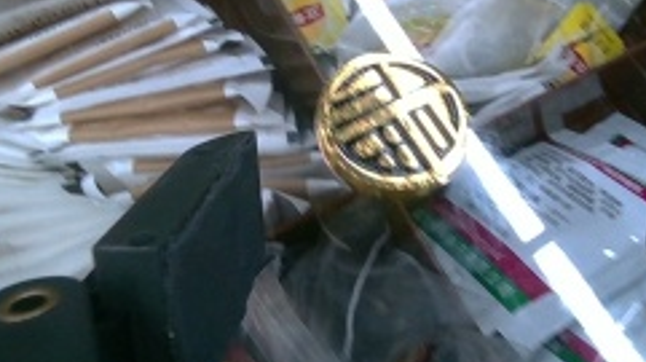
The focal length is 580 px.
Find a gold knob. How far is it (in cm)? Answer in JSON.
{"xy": [392, 122], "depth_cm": 12.4}
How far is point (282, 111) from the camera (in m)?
0.17
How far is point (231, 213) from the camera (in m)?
0.08
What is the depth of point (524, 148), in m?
0.19
